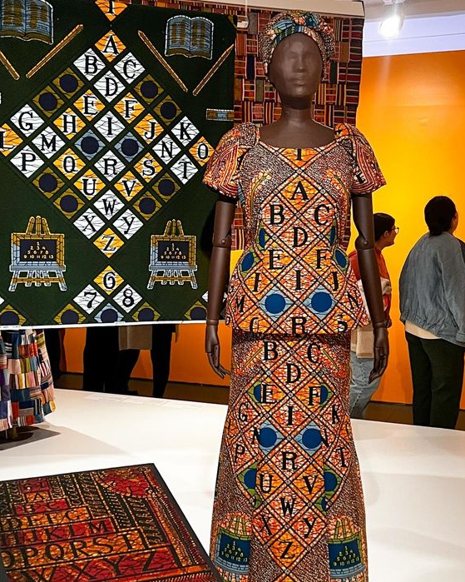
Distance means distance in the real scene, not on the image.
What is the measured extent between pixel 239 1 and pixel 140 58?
46cm

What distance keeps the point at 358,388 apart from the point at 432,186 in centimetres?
204

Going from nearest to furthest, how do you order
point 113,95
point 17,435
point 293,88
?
1. point 293,88
2. point 113,95
3. point 17,435

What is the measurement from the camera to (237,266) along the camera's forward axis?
241 centimetres

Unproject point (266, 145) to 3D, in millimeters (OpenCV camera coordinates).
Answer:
(105, -451, 2373)

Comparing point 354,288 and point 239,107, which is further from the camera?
point 239,107

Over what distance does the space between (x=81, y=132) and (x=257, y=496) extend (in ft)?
4.82

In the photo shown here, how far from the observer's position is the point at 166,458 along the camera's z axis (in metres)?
4.02

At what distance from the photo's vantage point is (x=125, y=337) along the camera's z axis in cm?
562

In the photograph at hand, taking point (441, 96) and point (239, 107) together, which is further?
point (441, 96)

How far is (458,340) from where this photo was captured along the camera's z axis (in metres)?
4.84

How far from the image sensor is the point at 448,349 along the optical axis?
493 cm

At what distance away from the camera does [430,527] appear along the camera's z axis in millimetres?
3246

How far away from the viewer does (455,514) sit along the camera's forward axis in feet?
11.2

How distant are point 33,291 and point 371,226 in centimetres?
126

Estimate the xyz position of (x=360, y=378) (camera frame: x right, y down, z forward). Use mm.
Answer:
(794, 542, 4775)

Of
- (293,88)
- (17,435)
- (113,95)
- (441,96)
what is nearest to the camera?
(293,88)

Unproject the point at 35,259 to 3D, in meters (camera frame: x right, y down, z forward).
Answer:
(-0.74, -0.12, 2.83)

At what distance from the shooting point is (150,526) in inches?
75.9

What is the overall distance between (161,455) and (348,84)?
2.12 meters

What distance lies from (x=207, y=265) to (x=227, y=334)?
349cm

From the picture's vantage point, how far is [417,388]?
516 centimetres
